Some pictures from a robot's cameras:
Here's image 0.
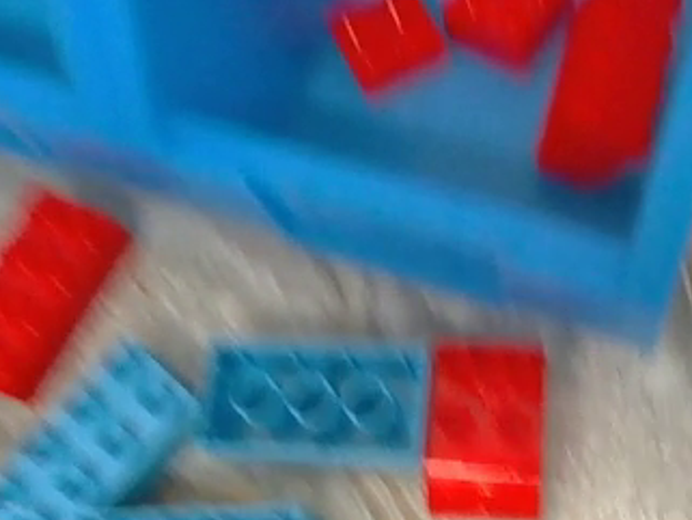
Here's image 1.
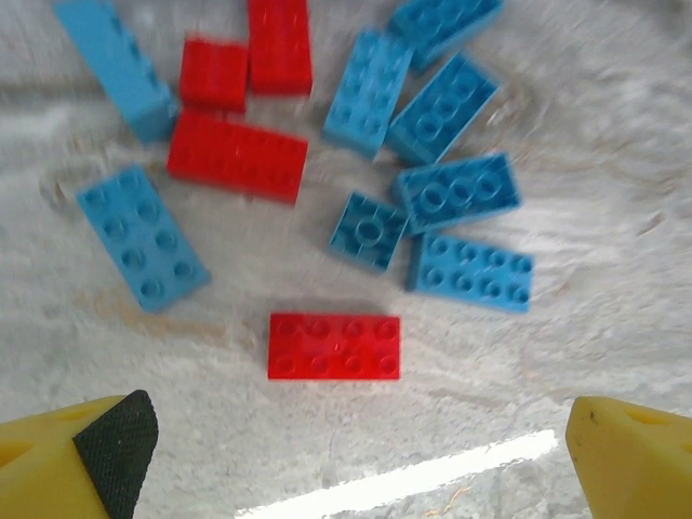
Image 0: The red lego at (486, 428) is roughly 0.03 meters across.
